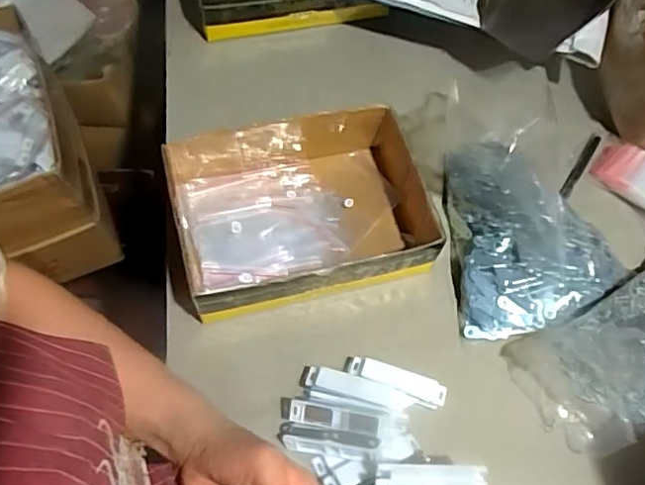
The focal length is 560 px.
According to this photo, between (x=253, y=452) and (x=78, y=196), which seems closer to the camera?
(x=253, y=452)

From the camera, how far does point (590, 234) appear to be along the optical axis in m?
0.612

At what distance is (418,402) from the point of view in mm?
527

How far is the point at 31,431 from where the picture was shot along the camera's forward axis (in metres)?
0.250

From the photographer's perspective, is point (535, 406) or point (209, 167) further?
point (209, 167)

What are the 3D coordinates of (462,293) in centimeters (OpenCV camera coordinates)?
(14.5, 5.3, 57.7)

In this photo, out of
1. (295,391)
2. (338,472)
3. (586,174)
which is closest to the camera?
(338,472)

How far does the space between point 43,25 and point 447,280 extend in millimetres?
916

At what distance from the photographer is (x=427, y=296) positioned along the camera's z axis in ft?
1.954

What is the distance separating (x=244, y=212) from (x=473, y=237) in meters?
0.245

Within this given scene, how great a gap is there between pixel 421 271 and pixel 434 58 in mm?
302

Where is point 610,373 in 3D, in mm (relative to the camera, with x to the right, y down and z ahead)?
(286, 130, 548)

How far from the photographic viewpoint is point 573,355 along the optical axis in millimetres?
564

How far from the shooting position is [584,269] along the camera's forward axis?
59.2cm

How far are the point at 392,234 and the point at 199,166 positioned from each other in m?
0.224

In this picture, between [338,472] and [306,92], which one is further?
[306,92]

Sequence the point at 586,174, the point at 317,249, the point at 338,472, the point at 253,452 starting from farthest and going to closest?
the point at 586,174 > the point at 317,249 > the point at 338,472 > the point at 253,452

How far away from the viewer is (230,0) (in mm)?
682

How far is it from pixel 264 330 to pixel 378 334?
0.117 meters

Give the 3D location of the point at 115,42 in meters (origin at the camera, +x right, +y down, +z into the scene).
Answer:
(-0.360, -0.346, 1.003)

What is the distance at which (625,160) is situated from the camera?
0.667 meters

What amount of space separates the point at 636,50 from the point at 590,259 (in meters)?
0.250

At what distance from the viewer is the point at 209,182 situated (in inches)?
24.60
